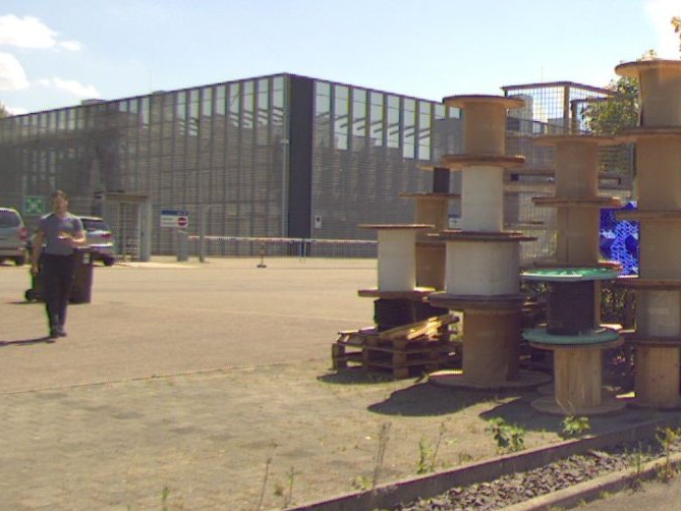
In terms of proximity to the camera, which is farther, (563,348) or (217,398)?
(217,398)

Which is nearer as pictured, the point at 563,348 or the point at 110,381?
the point at 563,348

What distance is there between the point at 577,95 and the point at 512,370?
105 inches

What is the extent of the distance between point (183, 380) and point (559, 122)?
421cm

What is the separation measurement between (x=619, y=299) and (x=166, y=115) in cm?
5275

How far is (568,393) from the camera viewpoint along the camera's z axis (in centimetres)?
803

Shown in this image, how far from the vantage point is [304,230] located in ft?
176

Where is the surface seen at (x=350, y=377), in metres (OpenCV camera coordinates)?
(0.13, 1.11, 9.83)

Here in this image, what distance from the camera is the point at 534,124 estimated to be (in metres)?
9.89

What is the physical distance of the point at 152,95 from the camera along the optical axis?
62.2 meters

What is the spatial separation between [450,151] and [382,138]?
47.9m

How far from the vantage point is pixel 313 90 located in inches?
2117

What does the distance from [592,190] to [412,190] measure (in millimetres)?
2481

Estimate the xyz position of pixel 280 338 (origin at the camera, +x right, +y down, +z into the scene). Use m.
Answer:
(-0.69, 0.99, 13.13)

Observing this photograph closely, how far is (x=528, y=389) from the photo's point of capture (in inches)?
354

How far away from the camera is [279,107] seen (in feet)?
174

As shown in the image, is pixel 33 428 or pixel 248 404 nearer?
pixel 33 428

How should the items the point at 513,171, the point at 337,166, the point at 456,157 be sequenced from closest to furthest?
1. the point at 456,157
2. the point at 513,171
3. the point at 337,166

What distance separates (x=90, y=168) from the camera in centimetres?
6723

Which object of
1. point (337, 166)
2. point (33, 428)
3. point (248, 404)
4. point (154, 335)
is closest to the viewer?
point (33, 428)

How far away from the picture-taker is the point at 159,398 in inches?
347

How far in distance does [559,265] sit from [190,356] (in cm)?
450

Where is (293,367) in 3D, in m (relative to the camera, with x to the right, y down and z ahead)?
(-0.43, 1.08, 10.48)
